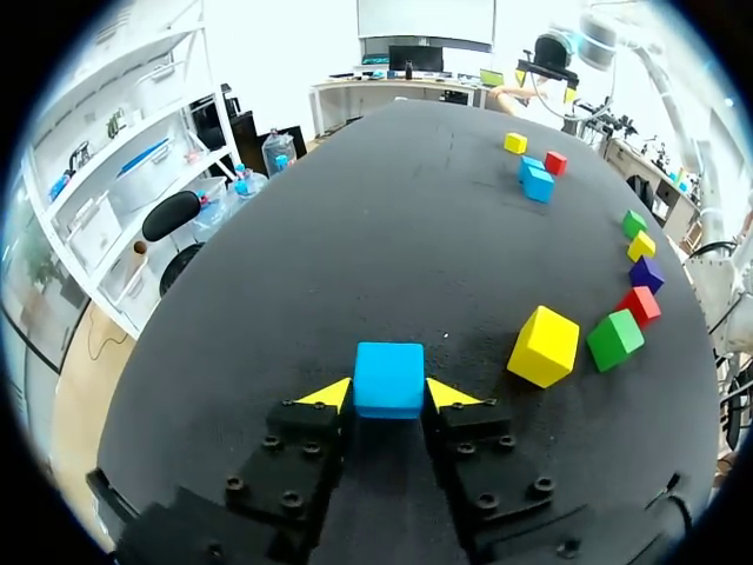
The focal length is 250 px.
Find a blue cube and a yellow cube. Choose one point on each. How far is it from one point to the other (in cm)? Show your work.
Blue cube: at (388, 377), depth: about 10.3 cm
Yellow cube: at (542, 358), depth: about 10.4 cm
Gap in the image plane: about 7.8 cm
Depth gap = 10.4 - 10.3 = 0.1 cm
Straight-line distance = sqrt(gap in the image plane^2 + depth gap^2) = sqrt(7.8^2 + 0.1^2) = 7.8 cm
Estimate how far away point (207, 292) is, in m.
0.17
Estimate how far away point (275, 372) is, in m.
0.13
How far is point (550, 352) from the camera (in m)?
0.10
